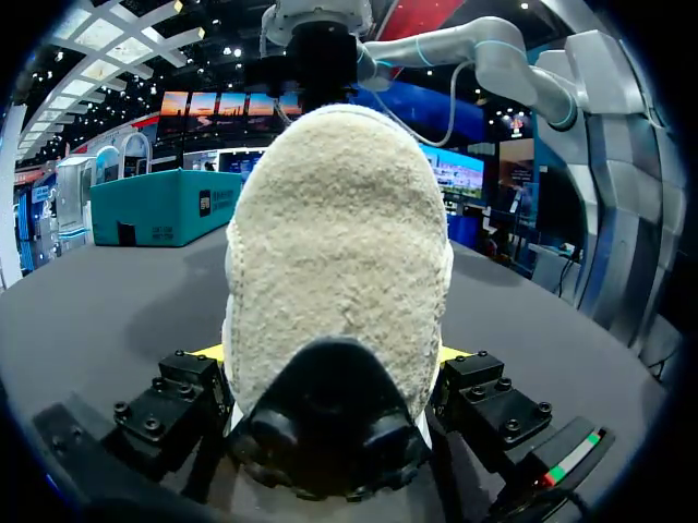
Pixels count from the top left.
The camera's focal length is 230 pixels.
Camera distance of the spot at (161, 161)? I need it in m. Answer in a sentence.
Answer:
The depth of the spot at (161, 161) is 4.066 metres.
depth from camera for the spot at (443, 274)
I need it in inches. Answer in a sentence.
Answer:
The spot at (443, 274) appears at a camera distance of 2.5 inches.
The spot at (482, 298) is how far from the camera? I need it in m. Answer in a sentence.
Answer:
Looking through the camera, the spot at (482, 298) is about 0.237 metres away.
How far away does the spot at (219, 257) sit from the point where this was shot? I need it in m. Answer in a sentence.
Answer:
The spot at (219, 257) lies at roughly 0.310 metres from the camera.
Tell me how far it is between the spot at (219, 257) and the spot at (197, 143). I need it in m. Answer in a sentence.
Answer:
The spot at (197, 143) lies at a distance from the spot at (219, 257) of about 5.746 metres.
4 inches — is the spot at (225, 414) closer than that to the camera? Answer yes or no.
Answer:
Yes
